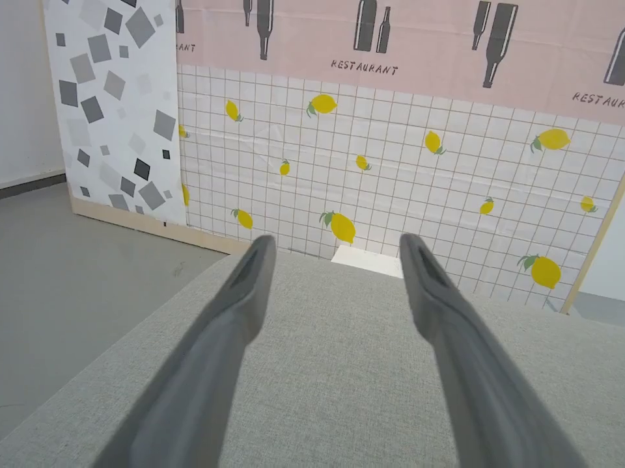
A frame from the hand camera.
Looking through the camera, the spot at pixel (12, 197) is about 134.5 cm away.
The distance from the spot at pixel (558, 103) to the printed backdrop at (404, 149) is 36.5 cm.
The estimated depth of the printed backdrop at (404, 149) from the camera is 82.3 cm.
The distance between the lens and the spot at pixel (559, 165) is 73.1 cm.
